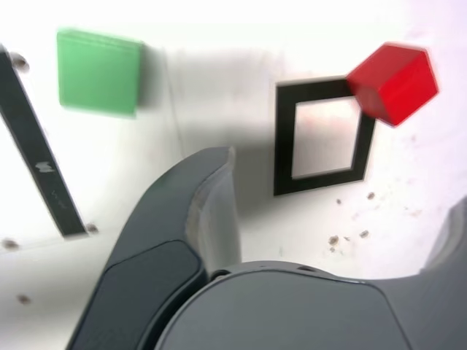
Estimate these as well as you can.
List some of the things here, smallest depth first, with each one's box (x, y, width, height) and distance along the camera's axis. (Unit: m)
- green cube: [57, 29, 85, 86]; 0.149 m
- black strip: [0, 48, 85, 188]; 0.184 m
- red cube: [347, 43, 91, 83]; 0.195 m
- black square frame: [274, 77, 102, 118]; 0.222 m

